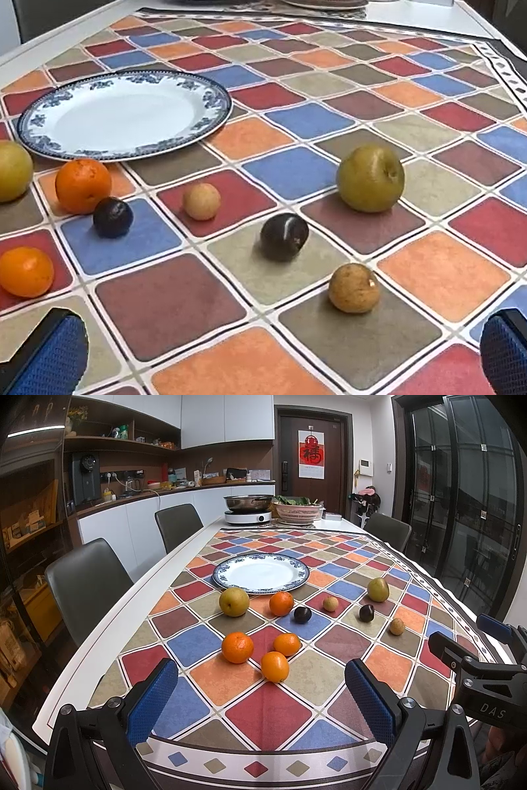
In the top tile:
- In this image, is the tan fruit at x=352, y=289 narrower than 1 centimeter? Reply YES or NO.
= NO.
